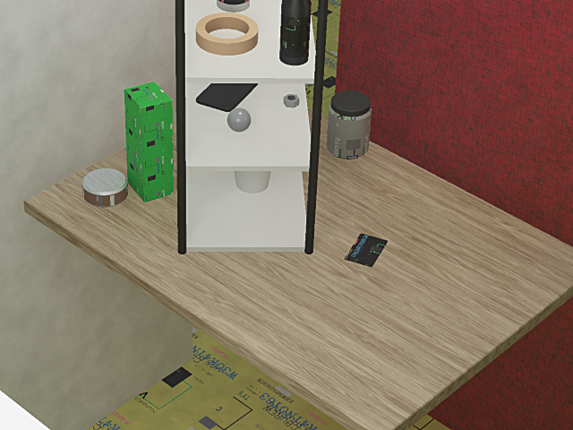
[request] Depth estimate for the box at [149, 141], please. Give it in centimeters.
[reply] 260 cm
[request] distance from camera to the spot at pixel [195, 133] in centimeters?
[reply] 253 cm
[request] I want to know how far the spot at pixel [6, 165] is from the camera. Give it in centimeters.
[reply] 289 cm
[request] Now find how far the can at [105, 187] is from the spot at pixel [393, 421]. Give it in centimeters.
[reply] 75 cm
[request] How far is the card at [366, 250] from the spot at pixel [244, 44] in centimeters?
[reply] 45 cm
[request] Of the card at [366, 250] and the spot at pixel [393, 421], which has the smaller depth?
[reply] the spot at pixel [393, 421]
